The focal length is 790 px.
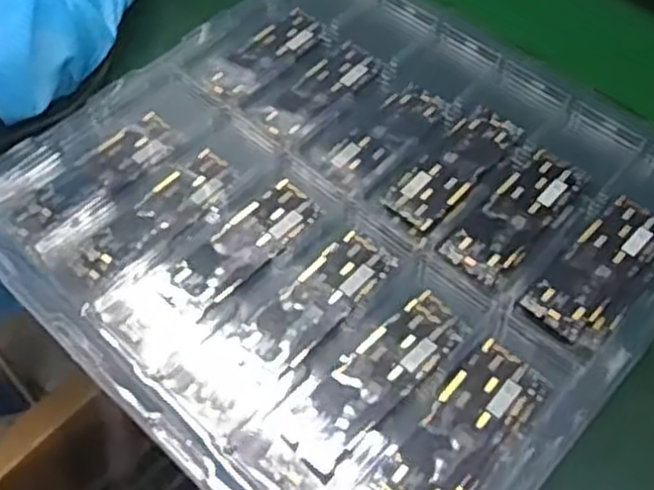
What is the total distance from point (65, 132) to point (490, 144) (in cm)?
32.9

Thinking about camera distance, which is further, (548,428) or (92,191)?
(92,191)

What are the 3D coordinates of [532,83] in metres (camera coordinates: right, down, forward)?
(0.165, -0.129, 0.619)

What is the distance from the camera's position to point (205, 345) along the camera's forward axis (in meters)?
0.527

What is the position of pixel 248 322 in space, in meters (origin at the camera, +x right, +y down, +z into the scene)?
(-0.052, 0.051, 0.531)

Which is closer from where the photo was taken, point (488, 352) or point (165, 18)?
point (488, 352)

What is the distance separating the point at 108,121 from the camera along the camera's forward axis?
0.629 metres

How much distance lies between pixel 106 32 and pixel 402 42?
246mm

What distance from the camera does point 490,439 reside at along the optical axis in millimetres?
478

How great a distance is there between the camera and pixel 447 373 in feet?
1.638

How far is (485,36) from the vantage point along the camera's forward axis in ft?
2.135

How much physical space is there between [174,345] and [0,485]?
0.533 m

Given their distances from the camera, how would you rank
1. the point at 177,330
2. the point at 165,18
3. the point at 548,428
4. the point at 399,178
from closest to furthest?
the point at 548,428
the point at 177,330
the point at 399,178
the point at 165,18

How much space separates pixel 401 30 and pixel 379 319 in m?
0.271

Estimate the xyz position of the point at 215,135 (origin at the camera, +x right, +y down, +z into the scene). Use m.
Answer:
(-0.087, -0.086, 0.619)

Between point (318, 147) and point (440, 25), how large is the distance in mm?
161

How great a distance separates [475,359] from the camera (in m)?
0.504

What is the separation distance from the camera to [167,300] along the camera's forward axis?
0.545 m

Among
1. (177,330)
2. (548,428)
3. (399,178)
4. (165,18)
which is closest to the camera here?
(548,428)

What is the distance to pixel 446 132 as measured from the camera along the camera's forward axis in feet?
1.993

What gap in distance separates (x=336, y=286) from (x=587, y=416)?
0.181m

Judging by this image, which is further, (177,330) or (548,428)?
(177,330)

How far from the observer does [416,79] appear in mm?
639
